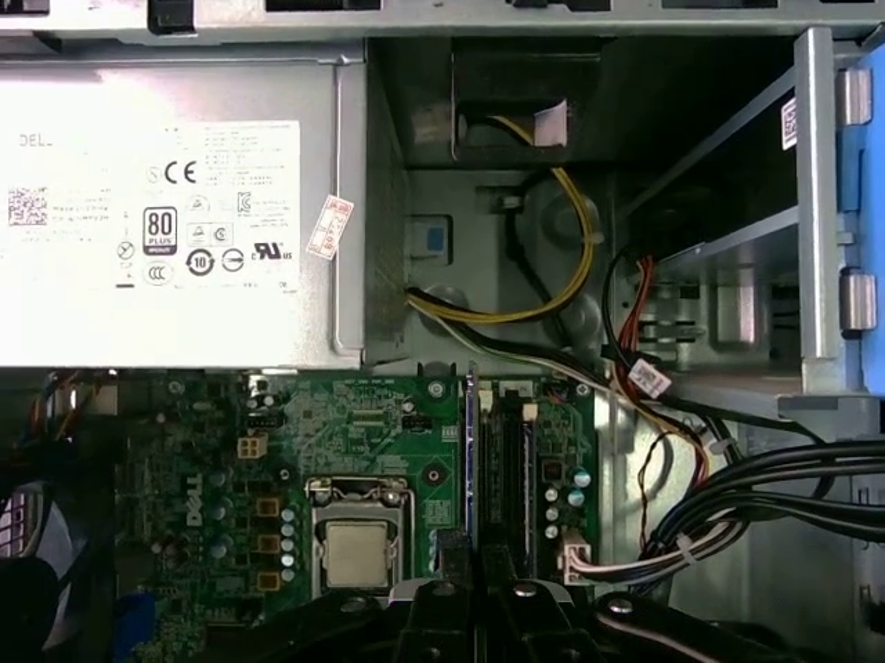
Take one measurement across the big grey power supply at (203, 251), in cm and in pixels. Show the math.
Actual size ≈ 7.9 cm
Edges: (203, 49), (203, 366)
Apparent size = 366 - 49 = 317 px
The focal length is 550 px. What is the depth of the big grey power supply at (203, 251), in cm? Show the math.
Distance = focal length × actual size / apparent size = 550 × 7.9 / 317 = 13.7 cm
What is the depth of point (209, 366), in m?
0.137
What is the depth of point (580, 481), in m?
0.263
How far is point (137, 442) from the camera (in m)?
0.275
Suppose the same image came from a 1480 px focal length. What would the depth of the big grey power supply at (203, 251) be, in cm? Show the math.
Distance = focal length × actual size / apparent size = 1480 × 7.9 / 317 = 36.9 cm
